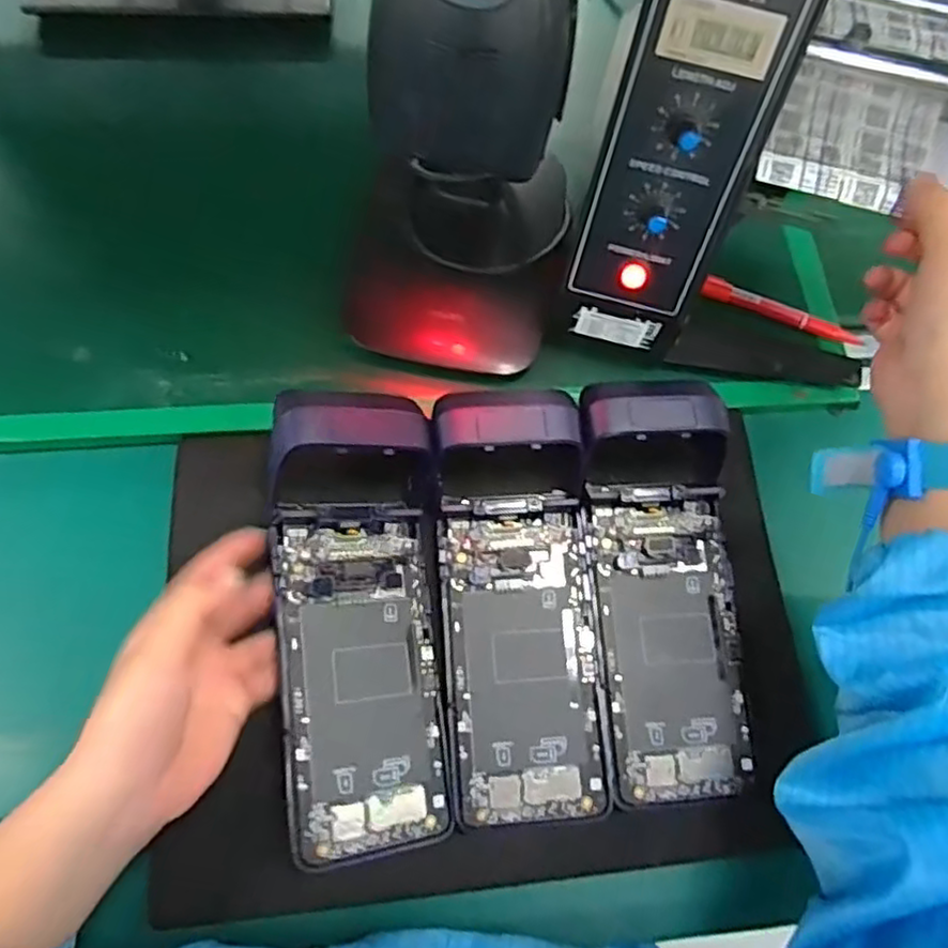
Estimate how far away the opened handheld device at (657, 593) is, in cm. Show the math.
Opposite edges: (651, 382), (682, 800)
Physical size ≈ 22.6 cm
Size in pixels = √((682 - 651)² + (800 - 382)²) = 419 px
Focal length ≈ 720 px
Depth = focal length · physical size / size in pixels = 720 · 22.6 / 419 = 38.8 cm
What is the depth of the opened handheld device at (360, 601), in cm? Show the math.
Opposite edges: (338, 391), (363, 858)
Physical size ≈ 23.4 cm
Size in pixels = √((363 - 338)² + (858 - 391)²) = 468 px
Depth = focal length · physical size / size in pixels = 720 · 23.4 / 468 = 36.0 cm
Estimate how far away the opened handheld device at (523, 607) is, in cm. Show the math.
Opposite edges: (500, 390), (534, 822)
Physical size ≈ 22.5 cm
Size in pixels = √((534 - 500)² + (822 - 390)²) = 433 px
Depth = focal length · physical size / size in pixels = 720 · 22.5 / 433 = 37.4 cm
